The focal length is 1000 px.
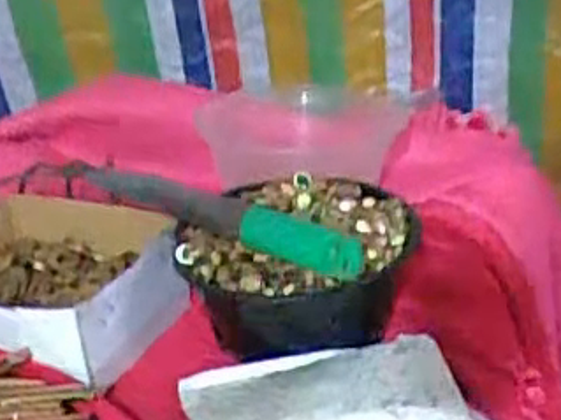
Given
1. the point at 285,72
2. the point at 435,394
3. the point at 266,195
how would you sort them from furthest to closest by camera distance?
1. the point at 285,72
2. the point at 266,195
3. the point at 435,394

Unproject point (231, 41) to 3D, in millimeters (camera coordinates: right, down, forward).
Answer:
(-45, -153, 908)

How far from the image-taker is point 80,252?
2.427ft

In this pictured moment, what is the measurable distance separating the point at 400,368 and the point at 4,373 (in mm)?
243

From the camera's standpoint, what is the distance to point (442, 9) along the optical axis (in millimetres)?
976

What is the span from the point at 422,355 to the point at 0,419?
25.9 centimetres

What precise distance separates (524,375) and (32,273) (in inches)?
13.90

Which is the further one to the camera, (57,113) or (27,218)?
(57,113)

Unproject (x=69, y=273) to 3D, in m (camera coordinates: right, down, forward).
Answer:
(-0.155, 0.046, 0.721)

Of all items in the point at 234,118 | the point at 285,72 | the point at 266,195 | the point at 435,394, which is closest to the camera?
the point at 435,394

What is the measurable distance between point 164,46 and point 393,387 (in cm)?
46.0

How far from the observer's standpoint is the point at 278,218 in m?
0.610

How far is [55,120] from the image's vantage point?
88.0cm

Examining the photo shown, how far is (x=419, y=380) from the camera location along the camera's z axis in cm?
60.6

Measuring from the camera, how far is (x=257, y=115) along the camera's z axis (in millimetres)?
868

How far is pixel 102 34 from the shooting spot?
0.919 m

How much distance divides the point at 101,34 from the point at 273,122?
0.610 feet

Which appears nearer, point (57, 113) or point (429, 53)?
point (57, 113)

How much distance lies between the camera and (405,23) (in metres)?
0.935

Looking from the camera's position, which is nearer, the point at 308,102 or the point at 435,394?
the point at 435,394

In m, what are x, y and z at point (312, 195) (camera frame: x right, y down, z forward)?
(0.022, -0.010, 0.724)

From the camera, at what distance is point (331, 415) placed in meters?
0.569

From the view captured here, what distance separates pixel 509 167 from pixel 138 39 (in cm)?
35.0
